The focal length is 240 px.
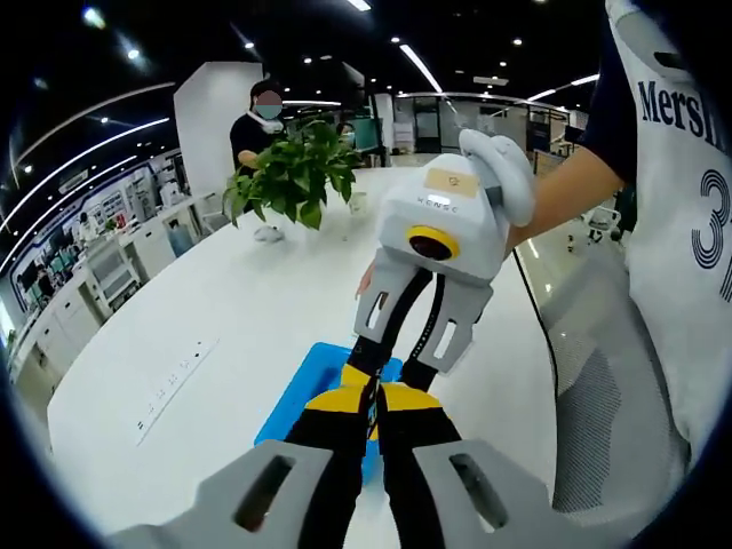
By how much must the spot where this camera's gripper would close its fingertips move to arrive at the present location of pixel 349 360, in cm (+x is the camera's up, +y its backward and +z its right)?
(0.2, -4.0, -1.8)

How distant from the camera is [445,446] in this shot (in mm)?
56

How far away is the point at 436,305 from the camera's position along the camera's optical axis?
0.525ft

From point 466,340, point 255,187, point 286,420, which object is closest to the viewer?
point 466,340

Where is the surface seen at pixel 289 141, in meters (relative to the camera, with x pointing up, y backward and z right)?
(0.367, -0.553, -0.218)

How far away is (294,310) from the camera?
45.0cm

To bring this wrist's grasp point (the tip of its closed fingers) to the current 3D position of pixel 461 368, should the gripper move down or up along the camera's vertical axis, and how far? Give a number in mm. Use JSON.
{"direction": "down", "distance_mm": 71}

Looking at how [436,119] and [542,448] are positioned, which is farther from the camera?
[436,119]

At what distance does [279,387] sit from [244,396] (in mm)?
61

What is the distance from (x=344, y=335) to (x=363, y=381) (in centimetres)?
24.1

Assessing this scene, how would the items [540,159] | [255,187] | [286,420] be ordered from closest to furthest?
[286,420] < [255,187] < [540,159]

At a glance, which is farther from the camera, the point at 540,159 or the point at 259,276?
the point at 540,159

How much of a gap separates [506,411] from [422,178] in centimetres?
29.4

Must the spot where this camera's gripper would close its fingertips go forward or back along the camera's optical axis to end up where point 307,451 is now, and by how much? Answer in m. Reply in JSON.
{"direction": "back", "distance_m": 0.062}

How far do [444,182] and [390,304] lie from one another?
8.7 centimetres

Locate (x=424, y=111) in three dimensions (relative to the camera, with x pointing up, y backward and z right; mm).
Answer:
(4374, -5183, 1434)

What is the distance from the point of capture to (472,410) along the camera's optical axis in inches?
9.90

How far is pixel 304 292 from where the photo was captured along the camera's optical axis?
0.49m

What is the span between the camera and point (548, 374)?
262 millimetres

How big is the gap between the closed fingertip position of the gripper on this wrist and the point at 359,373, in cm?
3.7

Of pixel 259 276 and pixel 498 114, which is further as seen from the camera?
pixel 498 114

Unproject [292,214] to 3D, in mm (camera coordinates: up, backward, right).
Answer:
(156, -566, -195)

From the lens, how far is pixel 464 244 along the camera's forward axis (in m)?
0.10

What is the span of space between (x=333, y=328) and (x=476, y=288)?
0.976 feet

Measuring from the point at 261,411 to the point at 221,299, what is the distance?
338mm

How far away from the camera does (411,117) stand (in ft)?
17.72

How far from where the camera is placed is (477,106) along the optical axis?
455.3 cm
